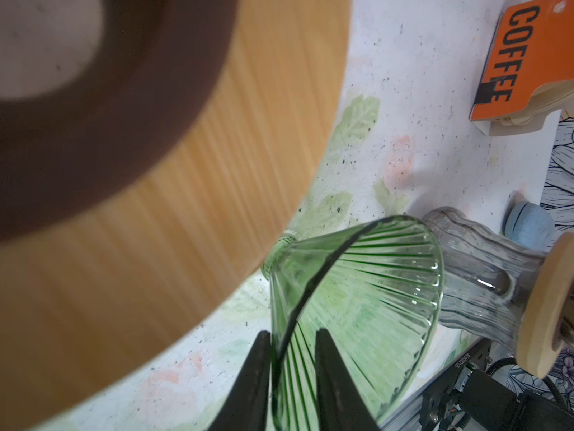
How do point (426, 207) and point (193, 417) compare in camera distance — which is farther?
point (426, 207)

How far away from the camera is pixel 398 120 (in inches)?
7.74

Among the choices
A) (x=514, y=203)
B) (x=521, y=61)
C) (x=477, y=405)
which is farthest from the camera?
(x=514, y=203)

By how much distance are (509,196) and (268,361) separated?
45.5 centimetres

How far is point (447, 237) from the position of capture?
0.20m

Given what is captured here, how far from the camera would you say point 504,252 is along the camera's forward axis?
0.18m

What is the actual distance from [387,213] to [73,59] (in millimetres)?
216

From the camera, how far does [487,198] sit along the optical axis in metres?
0.32

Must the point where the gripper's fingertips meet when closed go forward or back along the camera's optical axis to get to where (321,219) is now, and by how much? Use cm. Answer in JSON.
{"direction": "forward", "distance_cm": 8.0}

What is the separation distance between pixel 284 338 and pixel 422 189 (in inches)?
8.57

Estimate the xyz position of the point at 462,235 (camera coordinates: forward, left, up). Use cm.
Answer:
(19.8, -14.7, -1.5)

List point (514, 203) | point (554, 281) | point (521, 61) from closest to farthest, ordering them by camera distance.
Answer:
1. point (554, 281)
2. point (521, 61)
3. point (514, 203)

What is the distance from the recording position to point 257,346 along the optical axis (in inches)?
3.39

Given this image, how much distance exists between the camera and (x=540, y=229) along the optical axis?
36.1 centimetres

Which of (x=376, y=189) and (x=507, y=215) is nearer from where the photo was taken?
(x=376, y=189)

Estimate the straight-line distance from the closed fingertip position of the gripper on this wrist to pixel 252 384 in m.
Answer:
0.03

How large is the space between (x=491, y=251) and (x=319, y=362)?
0.18 m

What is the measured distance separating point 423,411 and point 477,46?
429mm

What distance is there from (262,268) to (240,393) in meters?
0.09

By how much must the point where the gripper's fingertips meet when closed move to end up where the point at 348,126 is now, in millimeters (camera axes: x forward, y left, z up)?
(75, -42, 108)

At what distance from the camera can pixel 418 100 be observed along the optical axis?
20.4 cm

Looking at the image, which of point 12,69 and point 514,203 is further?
point 514,203

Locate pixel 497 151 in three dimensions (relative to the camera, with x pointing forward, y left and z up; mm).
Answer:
(306, -277, 78)

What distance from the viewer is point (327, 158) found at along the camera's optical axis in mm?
167

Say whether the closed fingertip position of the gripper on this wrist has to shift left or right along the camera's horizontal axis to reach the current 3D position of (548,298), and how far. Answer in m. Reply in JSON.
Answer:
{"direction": "right", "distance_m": 0.157}

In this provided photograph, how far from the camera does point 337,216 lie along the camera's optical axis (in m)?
0.18

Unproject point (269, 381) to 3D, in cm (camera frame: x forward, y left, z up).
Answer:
(7.6, 0.5, -4.7)
